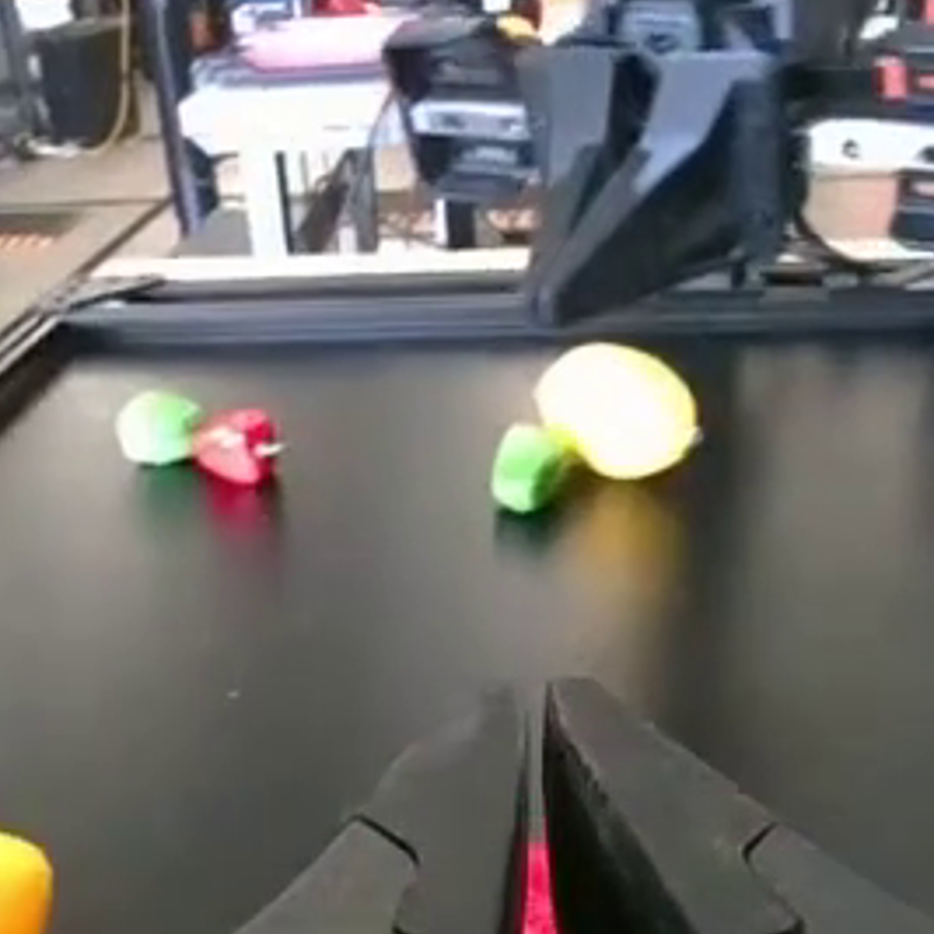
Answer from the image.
1. To push the yellow lemon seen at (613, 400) off the farther of the photo's left and right edges, which side of it do I poke, left or right? Return JSON.
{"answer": "right"}
2. Hooking the yellow lemon and towing it leftward across the picture would take it which way, away from the centre or toward the centre? Return JSON.
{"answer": "toward the centre"}
